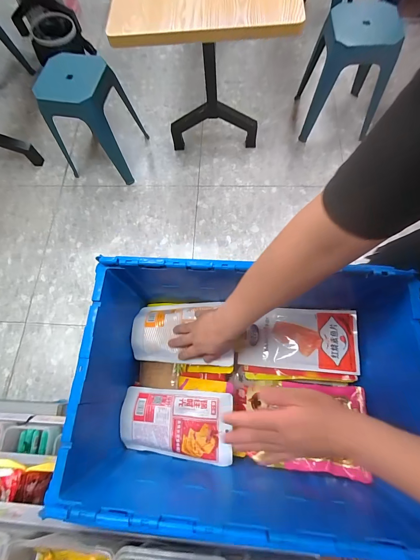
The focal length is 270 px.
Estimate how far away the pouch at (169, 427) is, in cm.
58.1
